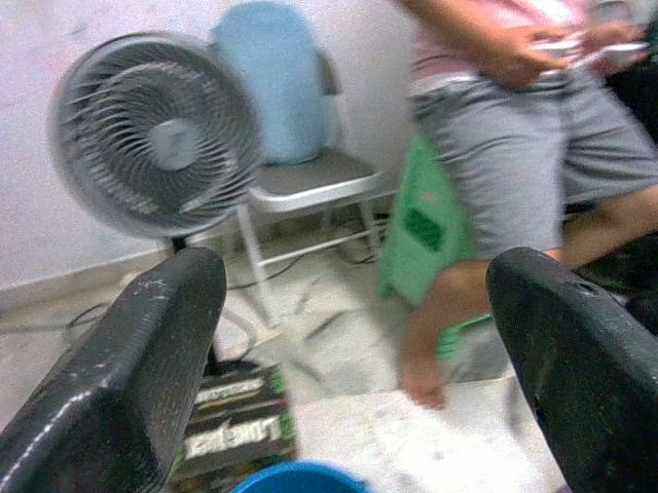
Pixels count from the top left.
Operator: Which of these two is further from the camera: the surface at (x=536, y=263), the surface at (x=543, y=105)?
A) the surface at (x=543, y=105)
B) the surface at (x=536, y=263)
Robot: A) the surface at (x=543, y=105)
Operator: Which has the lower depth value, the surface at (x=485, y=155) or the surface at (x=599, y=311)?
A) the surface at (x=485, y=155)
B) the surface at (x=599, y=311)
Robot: B) the surface at (x=599, y=311)
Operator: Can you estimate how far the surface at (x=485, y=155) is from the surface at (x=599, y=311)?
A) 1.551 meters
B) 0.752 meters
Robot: B) 0.752 meters
